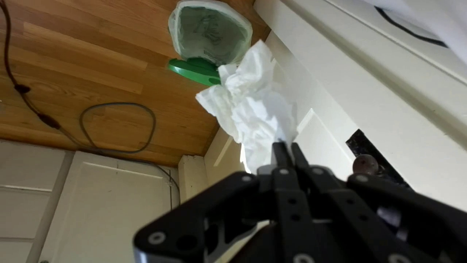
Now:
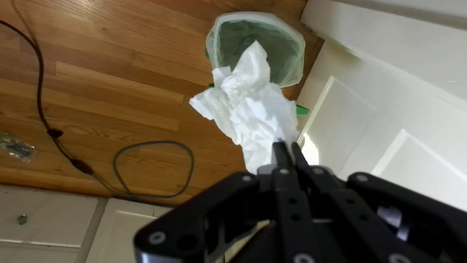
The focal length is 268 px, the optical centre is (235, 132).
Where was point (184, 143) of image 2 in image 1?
[147, 105]
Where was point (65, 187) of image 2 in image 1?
[32, 139]
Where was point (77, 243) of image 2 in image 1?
[49, 188]
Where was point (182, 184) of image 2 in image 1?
[144, 141]
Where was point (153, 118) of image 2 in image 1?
[118, 81]
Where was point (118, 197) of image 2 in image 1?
[84, 150]
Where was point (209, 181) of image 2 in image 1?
[169, 140]
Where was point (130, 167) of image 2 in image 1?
[96, 124]
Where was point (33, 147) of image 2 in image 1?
[0, 101]
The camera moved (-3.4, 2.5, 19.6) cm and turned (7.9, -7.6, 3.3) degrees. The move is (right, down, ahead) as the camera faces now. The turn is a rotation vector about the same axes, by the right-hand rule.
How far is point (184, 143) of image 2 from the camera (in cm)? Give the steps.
Match in image 1: (147, 105)
Lens distortion: small
Corrected for the turn = (147, 105) rotated by (-7.9, 7.6, -3.3) degrees = (185, 146)
Parallax in y = 146 - 143 = 3 px, too small to triangulate
Depth by eye ≈ 116.3 cm
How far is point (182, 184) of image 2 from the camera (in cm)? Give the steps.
Match in image 1: (144, 141)
Lens distortion: small
Corrected for the turn = (144, 141) rotated by (-7.9, 7.6, -3.3) degrees = (183, 182)
Parallax in y = 182 - 184 = -2 px, too small to triangulate
Depth by eye ≈ 129.2 cm
